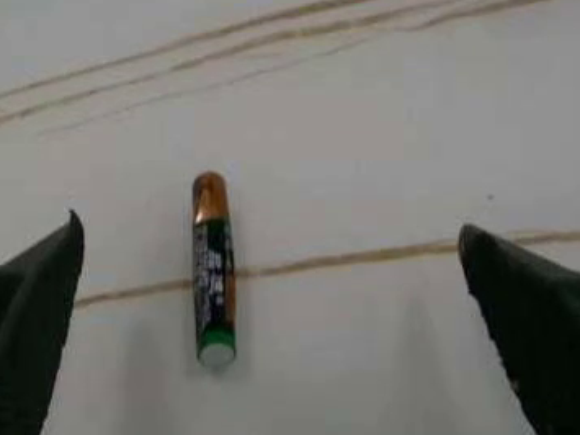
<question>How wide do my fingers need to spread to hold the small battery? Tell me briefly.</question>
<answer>In reality, the small battery is 1.1 centimeters wide.</answer>
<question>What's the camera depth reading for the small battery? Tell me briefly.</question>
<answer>Relative to the camera, the small battery sits at a depth of 13.7 centimeters.</answer>
